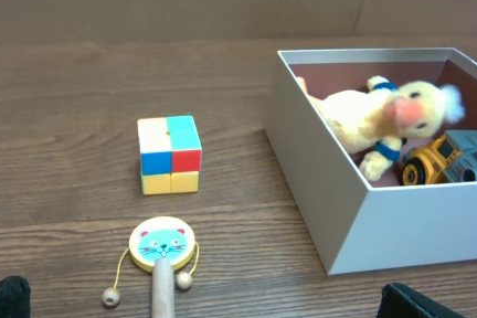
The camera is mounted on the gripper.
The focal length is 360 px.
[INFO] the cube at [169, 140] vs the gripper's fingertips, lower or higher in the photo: higher
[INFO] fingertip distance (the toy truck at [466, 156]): 275 mm
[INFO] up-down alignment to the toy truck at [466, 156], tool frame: 41 mm down
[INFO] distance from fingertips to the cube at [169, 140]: 212 mm
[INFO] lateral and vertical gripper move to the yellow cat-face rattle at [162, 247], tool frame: 31 mm to the left, 98 mm down
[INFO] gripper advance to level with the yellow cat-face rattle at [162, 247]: 142 mm
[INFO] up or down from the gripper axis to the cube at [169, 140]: down
